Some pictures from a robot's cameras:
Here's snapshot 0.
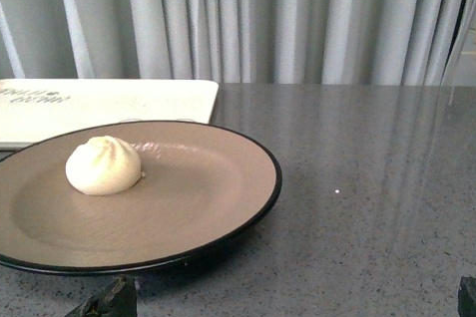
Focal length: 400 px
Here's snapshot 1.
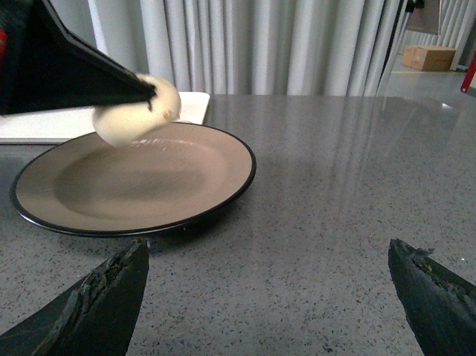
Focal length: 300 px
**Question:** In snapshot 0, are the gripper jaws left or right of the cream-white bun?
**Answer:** Right

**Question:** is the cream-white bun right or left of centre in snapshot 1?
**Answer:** Left

